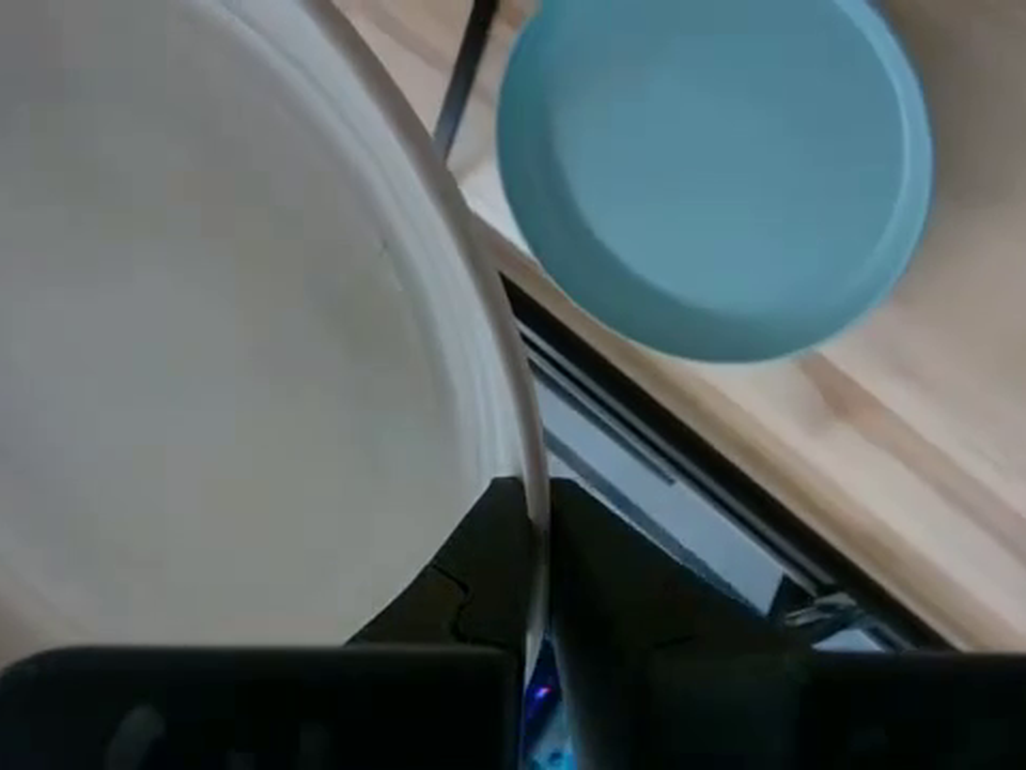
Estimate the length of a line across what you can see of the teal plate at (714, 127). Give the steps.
Actual size ~ 18.3 cm
Edges: (503, 180), (930, 180)
Size in the image = 930 - 503 = 427 px
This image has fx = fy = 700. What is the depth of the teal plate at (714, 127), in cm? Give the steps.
Depth = focal length * actual size / size in the image = 700 * 18.3 / 427 = 30.0 cm
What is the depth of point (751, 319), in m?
0.328
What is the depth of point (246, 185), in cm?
12.5
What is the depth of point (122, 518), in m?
0.169
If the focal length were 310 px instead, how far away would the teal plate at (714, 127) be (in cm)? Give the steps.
Depth = focal length * actual size / size in the image = 310 * 18.3 / 427 = 13.3 cm
